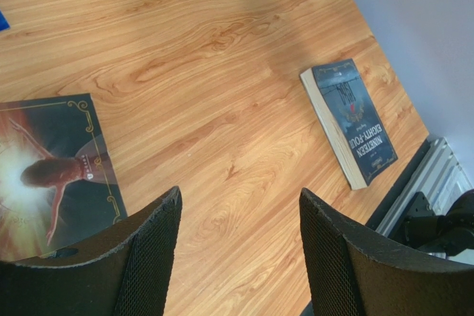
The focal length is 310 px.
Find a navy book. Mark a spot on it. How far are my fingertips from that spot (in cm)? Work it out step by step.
Where the fingertips would meet: pixel (239, 196), depth ≈ 14.9 cm
Navy book: pixel (338, 94), depth ≈ 52.5 cm
Ahead = object depth − fingertip depth = 52.5 − 14.9 = 37.6 cm
Right of the fingertips ≈ 16.5 cm
Down from the fingertips ≈ -12.4 cm
Straight-line distance = √(ahead² + right² + down²) = √(37.6² + 16.5² + (-12.4)²) = 42.9 cm
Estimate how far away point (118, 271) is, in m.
0.072
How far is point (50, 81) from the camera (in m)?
0.312
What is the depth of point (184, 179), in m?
0.364
